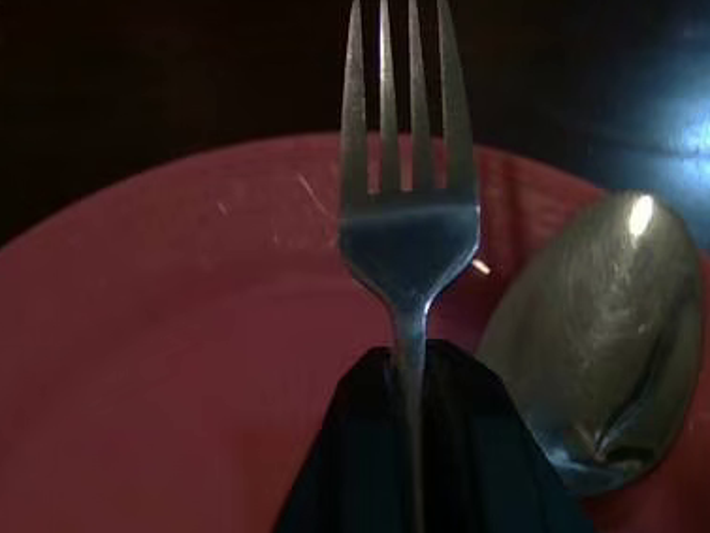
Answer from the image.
**Question:** Give me the range from the camera to the spoon at (601, 334).
**Answer:** Approximately 0.123 meters.

**Question:** From where the camera sits, does the surface at (452, 434) lie nearer than the surface at (515, 127)? Reply YES or NO.
**Answer:** YES.

**Question:** What distance is the surface at (21, 89) from the camera at?
**Answer:** Approximately 0.209 meters.

**Question:** Guess how far the surface at (605, 176) is from the lens.
**Answer:** Approximately 0.185 meters.

**Question:** ok so the surface at (83, 272) and the surface at (605, 439), which one is further away from the camera in this shot
**Answer:** The surface at (83, 272).

